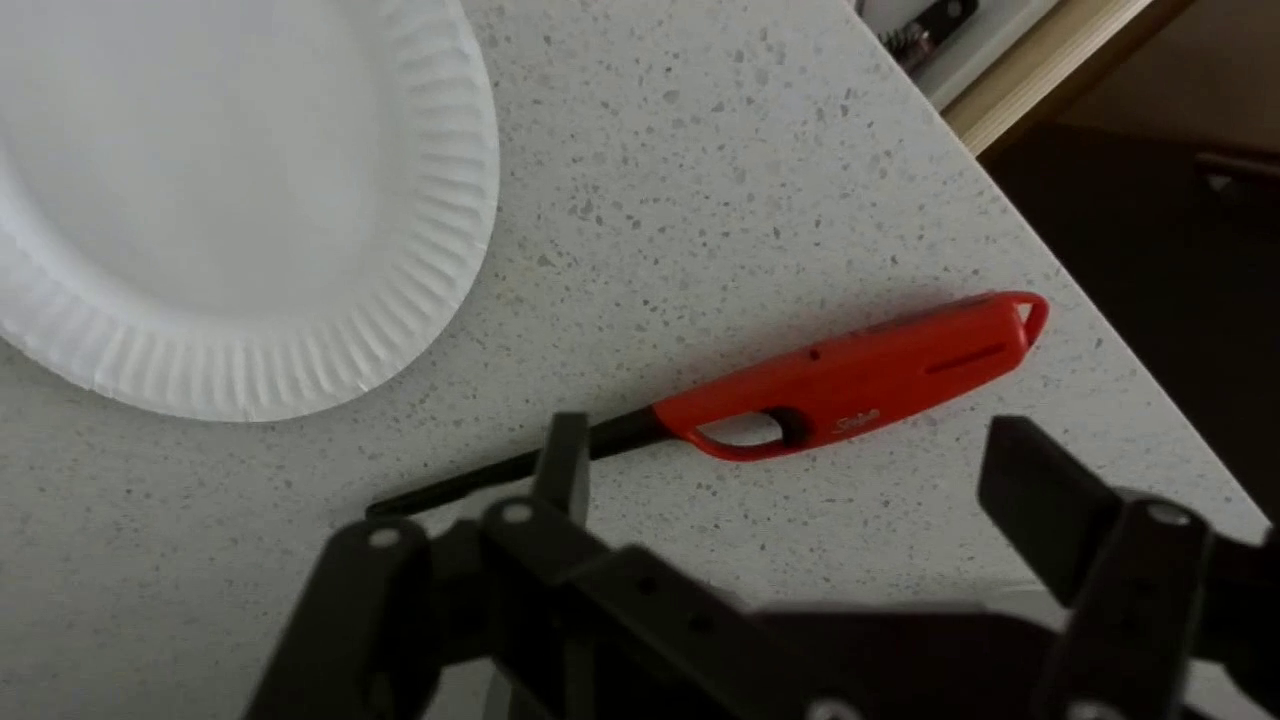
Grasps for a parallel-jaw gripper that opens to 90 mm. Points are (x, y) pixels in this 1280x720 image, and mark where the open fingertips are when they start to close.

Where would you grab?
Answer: [[774, 305], [847, 453]]

